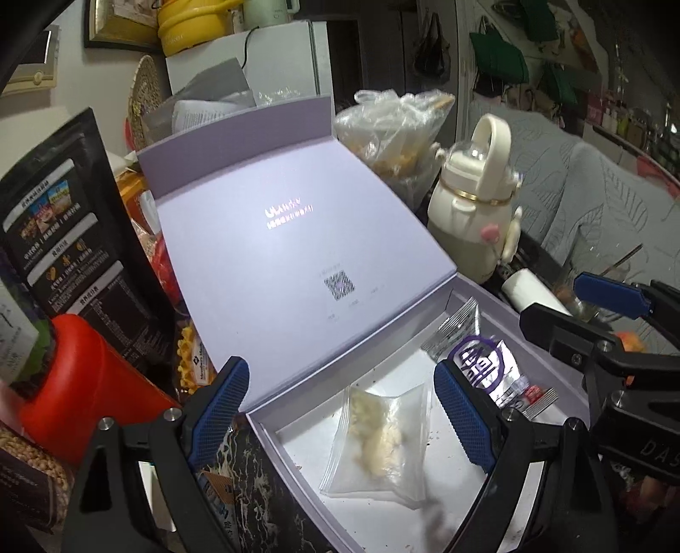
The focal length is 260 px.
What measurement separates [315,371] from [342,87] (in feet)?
12.229

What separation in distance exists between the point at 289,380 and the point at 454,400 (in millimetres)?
113

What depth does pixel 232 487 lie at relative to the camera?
6.11 inches

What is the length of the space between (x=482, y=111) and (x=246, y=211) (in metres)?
0.836

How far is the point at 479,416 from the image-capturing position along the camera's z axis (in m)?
0.069

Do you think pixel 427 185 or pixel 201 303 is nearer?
pixel 201 303

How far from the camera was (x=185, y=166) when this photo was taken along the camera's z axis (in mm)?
205

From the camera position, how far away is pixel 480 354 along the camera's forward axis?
189 mm

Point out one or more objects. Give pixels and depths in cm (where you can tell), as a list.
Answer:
- plastic bag (395,127): 26.1 cm
- red container (85,383)
- black snack bag (64,238)
- lilac box (264,430): 16.3 cm

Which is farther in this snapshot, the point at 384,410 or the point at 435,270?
the point at 435,270

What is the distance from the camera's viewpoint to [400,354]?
0.776 ft

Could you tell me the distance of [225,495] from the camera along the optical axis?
0.456 ft

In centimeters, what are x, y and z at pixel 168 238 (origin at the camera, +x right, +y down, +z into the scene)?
(-14.9, -4.3, 19.1)

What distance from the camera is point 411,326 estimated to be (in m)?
0.228

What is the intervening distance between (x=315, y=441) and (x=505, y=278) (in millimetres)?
300

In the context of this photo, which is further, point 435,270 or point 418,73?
point 418,73

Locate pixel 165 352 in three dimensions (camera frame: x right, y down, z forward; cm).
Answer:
(-17.8, 6.6, 22.0)

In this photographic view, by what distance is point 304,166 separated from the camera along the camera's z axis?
251 millimetres
